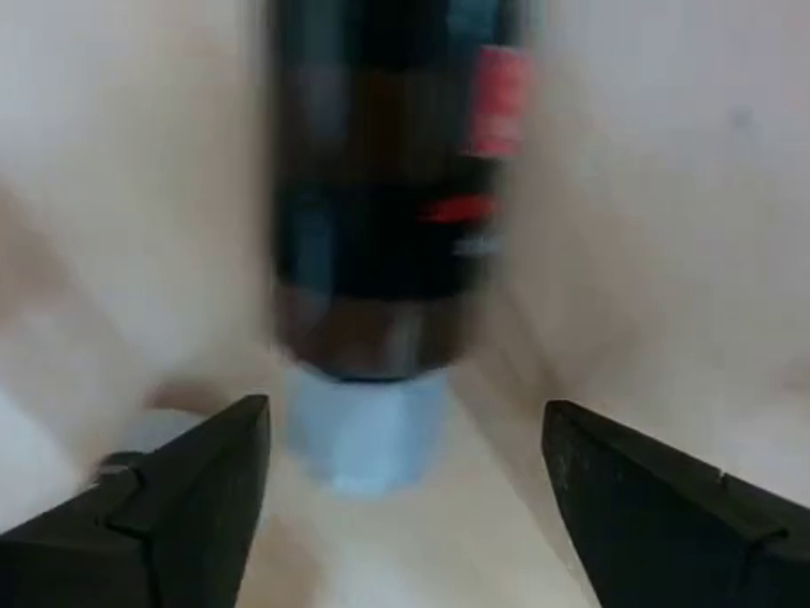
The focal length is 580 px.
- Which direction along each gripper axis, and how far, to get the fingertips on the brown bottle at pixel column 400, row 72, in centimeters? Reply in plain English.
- 0.5 cm left, 6.0 cm up and 1.7 cm back, relative to the hand.
